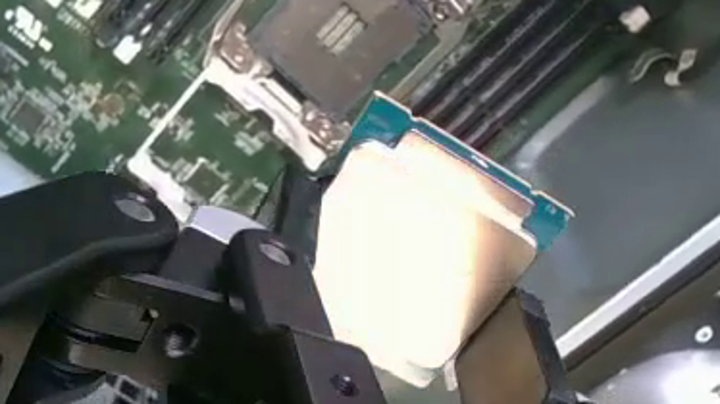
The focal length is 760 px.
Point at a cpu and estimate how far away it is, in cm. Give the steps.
Pixel: (418, 252)
Opposite edges: (323, 194), (496, 302)
Size in the image = sqrt((496 - 323)**2 + (302 - 194)**2) = 204 px
Physical size ~ 4.0 cm
Distance = focal length * physical size / size in the image = 760 * 4.0 / 204 = 14.9 cm
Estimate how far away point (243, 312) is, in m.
0.099
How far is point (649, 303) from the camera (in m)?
0.211
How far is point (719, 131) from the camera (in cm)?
24.0
